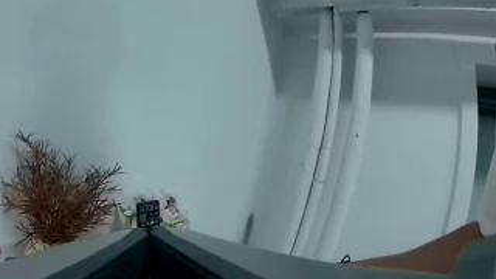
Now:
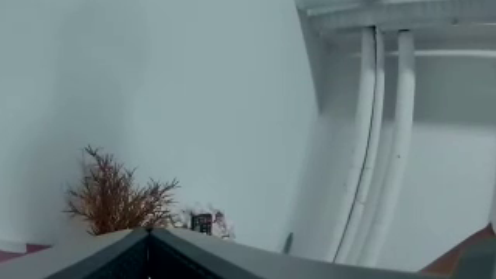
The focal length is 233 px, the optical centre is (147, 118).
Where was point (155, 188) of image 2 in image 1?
[96, 174]
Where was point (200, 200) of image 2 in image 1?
[151, 186]
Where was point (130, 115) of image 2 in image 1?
[68, 96]
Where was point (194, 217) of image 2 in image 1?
[139, 205]
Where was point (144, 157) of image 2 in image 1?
[86, 142]
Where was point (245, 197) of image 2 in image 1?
[201, 180]
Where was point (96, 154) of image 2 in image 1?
[29, 140]
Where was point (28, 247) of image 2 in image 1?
out of view
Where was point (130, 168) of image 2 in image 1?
[70, 154]
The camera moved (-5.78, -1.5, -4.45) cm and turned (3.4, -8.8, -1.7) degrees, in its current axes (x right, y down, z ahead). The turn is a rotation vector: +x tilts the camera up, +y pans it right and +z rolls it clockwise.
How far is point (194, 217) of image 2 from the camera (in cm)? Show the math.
Match in image 1: (139, 205)
Lens distortion: too large to triangulate
Depth ≈ 49.2 cm
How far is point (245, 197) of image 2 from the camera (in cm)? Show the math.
Match in image 1: (201, 180)
Lens distortion: too large to triangulate
Depth ≈ 89.2 cm
